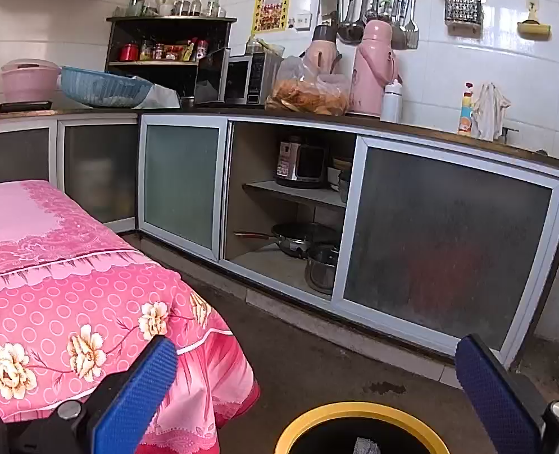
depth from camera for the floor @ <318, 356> 106.3 cm
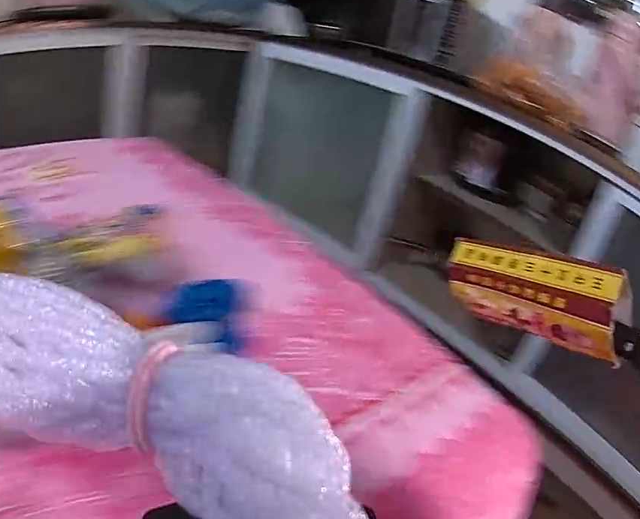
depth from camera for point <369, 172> 126.9 cm
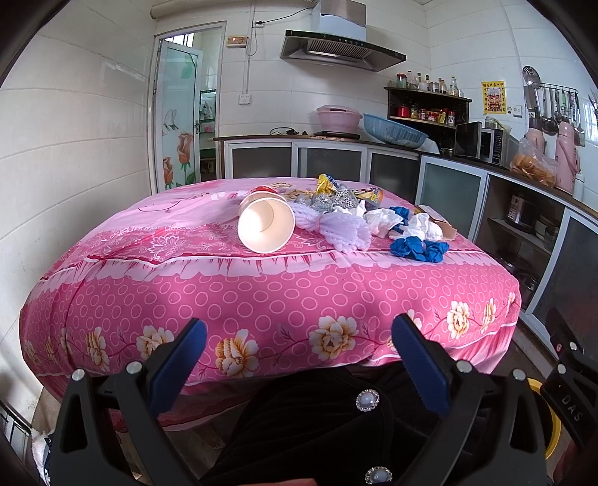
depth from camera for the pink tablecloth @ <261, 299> 21.1 cm
